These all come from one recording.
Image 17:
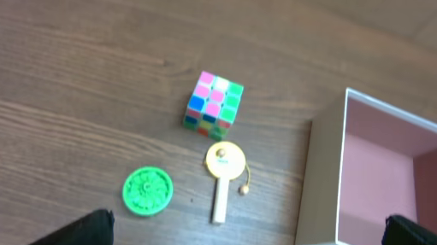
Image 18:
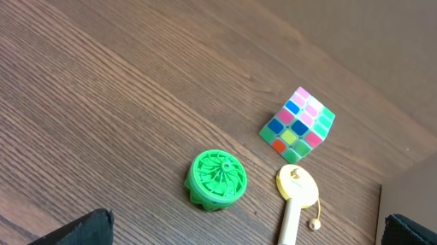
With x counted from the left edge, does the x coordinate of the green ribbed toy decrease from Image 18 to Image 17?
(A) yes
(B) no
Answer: (A) yes
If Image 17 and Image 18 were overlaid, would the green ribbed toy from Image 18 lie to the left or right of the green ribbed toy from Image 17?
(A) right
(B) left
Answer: (A) right
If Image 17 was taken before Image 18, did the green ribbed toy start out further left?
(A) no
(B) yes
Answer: (B) yes
